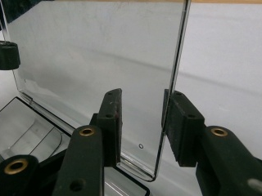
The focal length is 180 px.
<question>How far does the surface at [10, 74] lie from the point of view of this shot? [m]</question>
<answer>about 0.326m</answer>
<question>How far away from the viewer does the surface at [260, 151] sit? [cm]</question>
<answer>about 14.5cm</answer>
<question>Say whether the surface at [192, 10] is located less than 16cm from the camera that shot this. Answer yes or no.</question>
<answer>no</answer>
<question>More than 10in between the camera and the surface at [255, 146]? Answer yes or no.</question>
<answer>no</answer>
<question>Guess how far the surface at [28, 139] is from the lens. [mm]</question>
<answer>about 214mm</answer>
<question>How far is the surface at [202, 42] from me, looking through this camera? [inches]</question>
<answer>about 9.5in</answer>
